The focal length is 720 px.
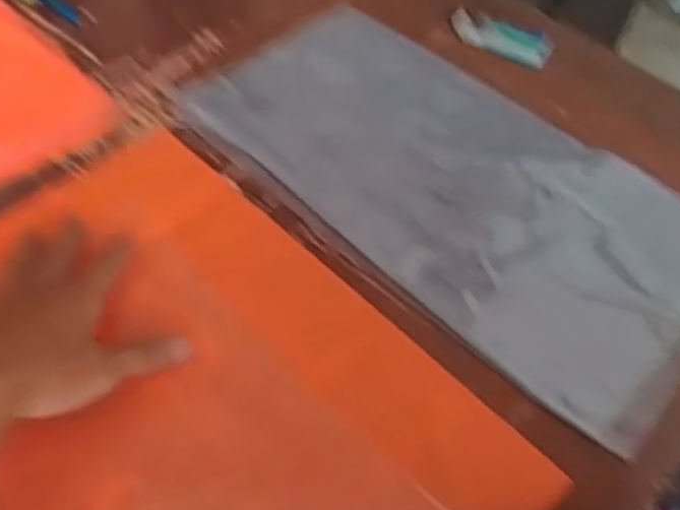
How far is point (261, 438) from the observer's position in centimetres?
38.7

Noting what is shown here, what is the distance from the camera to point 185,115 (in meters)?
0.54

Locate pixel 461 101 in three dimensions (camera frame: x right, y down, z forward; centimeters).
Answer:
(9.1, -11.5, 55.2)

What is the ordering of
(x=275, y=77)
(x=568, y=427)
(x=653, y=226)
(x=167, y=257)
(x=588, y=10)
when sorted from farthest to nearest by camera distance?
1. (x=588, y=10)
2. (x=275, y=77)
3. (x=653, y=226)
4. (x=167, y=257)
5. (x=568, y=427)

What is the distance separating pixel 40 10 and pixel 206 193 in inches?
9.94

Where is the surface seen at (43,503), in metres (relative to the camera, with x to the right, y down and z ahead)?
(-0.147, 0.123, 0.345)

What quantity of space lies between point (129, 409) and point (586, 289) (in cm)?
29.8

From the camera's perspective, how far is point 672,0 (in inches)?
30.88

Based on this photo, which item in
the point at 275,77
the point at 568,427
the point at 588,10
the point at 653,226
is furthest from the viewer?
the point at 588,10

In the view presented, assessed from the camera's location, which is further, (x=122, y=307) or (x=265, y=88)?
(x=265, y=88)

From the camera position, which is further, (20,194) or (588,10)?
(588,10)

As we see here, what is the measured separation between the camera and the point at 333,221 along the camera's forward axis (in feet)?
1.61

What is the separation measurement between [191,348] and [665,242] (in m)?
0.32

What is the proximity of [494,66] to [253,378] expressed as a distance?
0.36 metres

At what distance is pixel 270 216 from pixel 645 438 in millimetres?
265

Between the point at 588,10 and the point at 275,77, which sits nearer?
the point at 275,77

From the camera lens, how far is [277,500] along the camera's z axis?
36.2cm

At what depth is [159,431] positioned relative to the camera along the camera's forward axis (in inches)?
14.85

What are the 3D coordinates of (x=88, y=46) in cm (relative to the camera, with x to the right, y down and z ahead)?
(-20.2, -16.7, 57.5)

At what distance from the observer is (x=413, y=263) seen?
1.560 ft

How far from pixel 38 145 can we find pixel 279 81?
18.3 centimetres

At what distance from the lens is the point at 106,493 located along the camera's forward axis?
0.35 metres

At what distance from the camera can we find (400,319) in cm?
44.8
